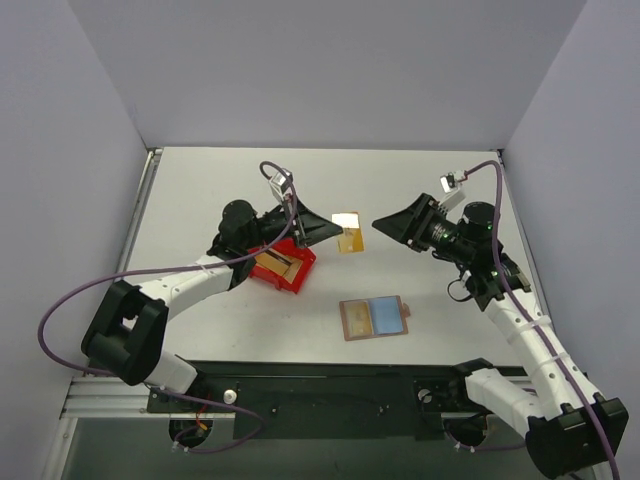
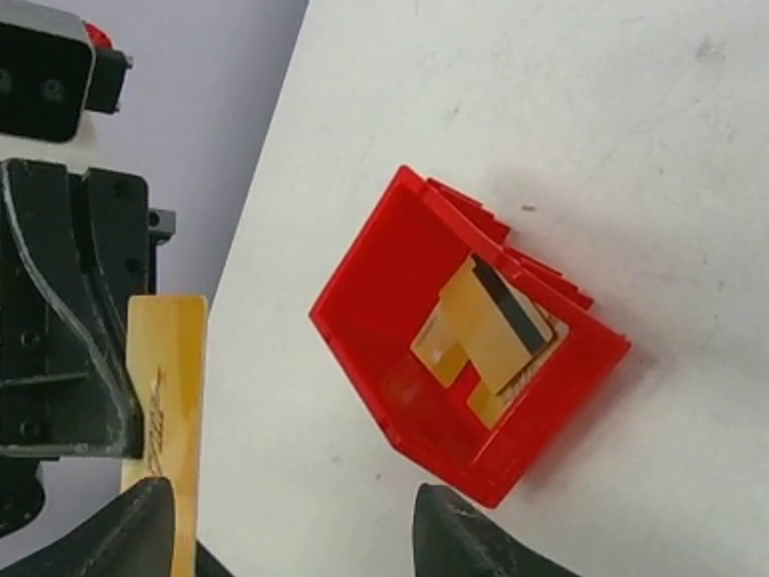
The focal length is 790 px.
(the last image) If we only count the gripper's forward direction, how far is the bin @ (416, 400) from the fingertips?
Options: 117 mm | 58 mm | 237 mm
237 mm
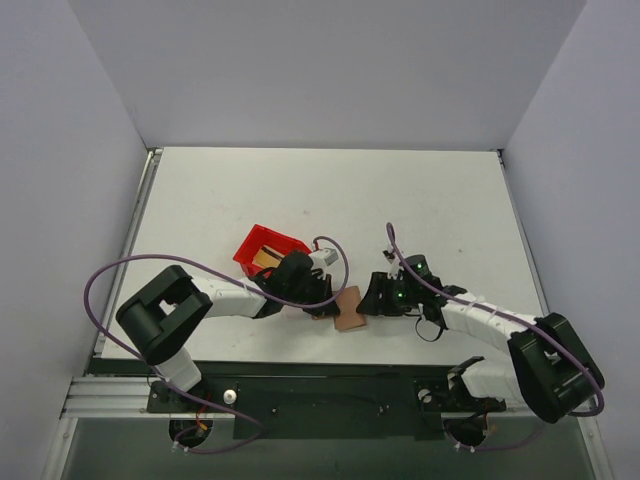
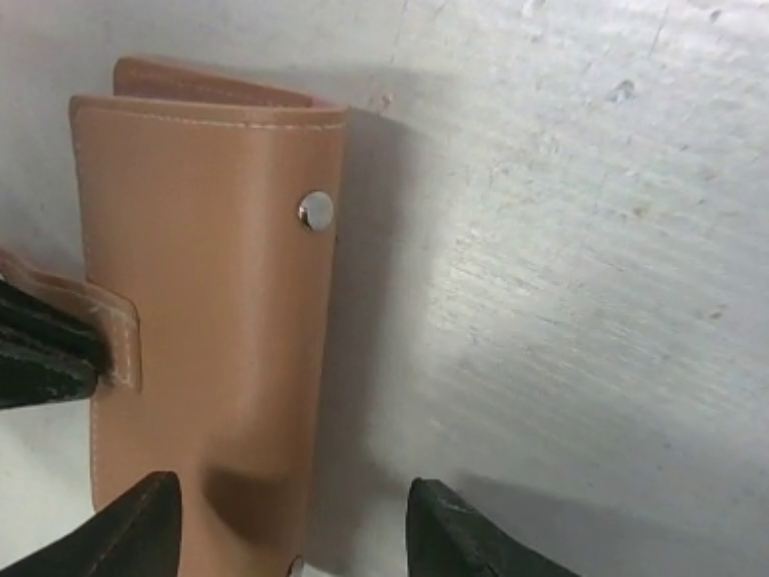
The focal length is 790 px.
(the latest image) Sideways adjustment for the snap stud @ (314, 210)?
4 mm to the right
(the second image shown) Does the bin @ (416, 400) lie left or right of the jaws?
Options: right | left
right
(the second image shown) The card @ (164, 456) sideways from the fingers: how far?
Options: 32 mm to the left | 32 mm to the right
32 mm to the left
